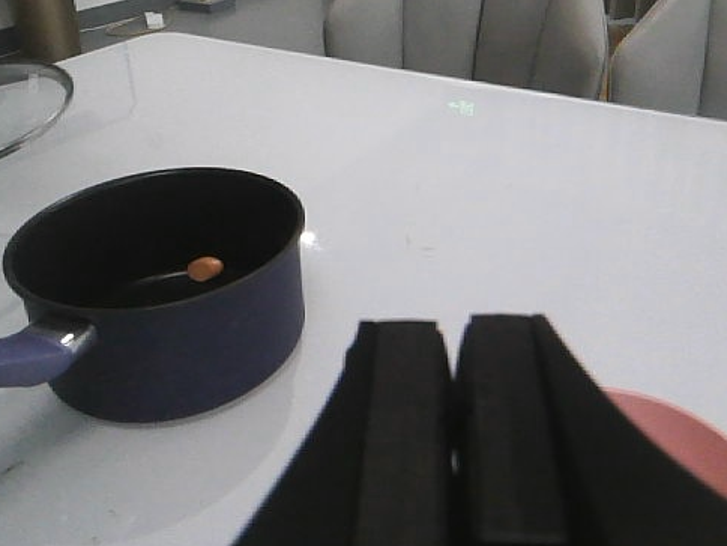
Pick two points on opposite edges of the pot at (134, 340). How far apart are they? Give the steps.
Physical size: about 15.2 cm
Opposite edges: (20, 295), (301, 295)
Apparent size = 301 - 20 = 281 px
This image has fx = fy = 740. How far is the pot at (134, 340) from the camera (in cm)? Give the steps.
Distance from the camera = focal length * physical size / apparent size = 740 * 15.2 / 281 = 40.0 cm
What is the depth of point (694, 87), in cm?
109.9
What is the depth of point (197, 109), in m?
0.877
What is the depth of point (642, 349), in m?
0.486
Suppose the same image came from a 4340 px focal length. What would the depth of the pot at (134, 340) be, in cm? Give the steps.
Distance from the camera = focal length * physical size / apparent size = 4340 * 15.2 / 281 = 234.8 cm
